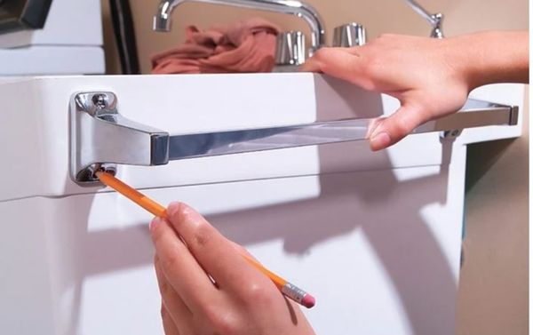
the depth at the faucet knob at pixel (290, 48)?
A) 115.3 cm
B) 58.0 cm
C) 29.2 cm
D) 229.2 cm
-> A)
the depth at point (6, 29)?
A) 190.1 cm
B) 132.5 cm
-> B)
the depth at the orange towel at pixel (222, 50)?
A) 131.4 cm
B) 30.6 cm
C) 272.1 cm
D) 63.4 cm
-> A)
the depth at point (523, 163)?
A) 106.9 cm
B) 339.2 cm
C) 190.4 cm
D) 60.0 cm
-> A)
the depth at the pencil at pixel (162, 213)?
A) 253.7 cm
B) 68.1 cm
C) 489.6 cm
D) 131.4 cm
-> B)
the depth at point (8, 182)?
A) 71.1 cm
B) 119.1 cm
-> A)
